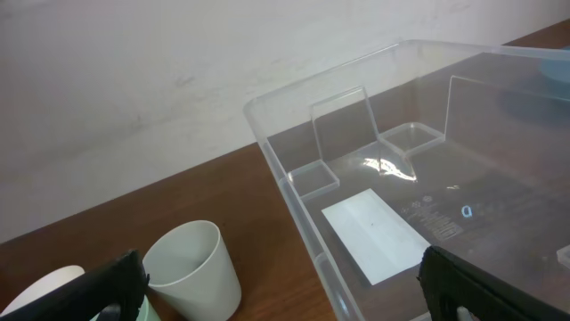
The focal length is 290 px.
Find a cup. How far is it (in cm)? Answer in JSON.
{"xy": [187, 262], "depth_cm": 30.9}
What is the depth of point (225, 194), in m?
0.491
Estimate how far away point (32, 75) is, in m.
0.496
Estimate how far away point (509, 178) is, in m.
0.328
